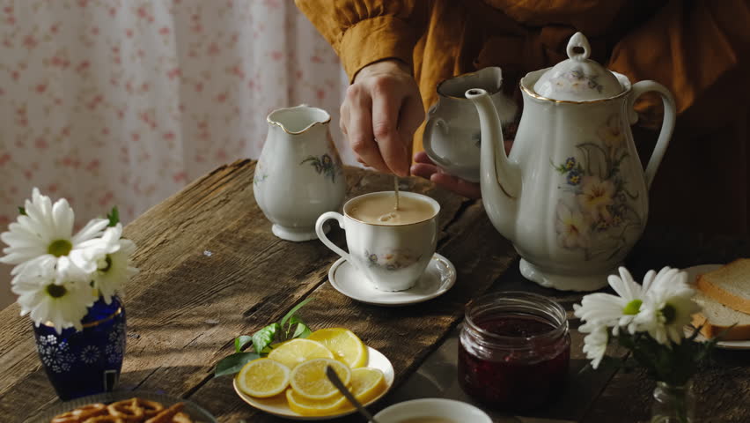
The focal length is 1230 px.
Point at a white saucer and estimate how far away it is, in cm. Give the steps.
Position in the image: (412, 295)
Opposite edges: (331, 285), (455, 281)
Size in pixels = √((455 − 331)² + (285 − 281)²) = 124 px
Real size ≈ 13.1 cm
Depth = focal length × real size / size in pixels = 1230 × 13.1 / 124 = 129.9 cm
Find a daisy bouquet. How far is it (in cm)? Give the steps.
Position in the image: (645, 323)
Opposite edges: (584, 297), (709, 350)
Size in pixels = √((709 − 584)² + (350 − 297)²) = 136 px
Real size ≈ 11.0 cm
Depth = focal length × real size / size in pixels = 1230 × 11.0 / 136 = 99.5 cm
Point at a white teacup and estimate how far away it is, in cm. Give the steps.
Position in the image: (386, 243)
Opposite edges: (315, 231), (434, 251)
Size in pixels = √((434 − 315)² + (251 − 231)²) = 121 px
Real size ≈ 12.3 cm
Depth = focal length × real size / size in pixels = 1230 × 12.3 / 121 = 125.0 cm
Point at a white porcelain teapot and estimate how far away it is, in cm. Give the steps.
Position in the image: (569, 170)
Opposite edges: (561, 288), (580, 33)
Size in pixels = √((580 − 561)² + (288 − 33)²) = 256 px
Real size ≈ 25.7 cm
Depth = focal length × real size / size in pixels = 1230 × 25.7 / 256 = 123.5 cm
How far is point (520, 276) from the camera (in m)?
1.320
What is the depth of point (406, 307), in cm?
126.0
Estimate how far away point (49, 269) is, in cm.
101.1
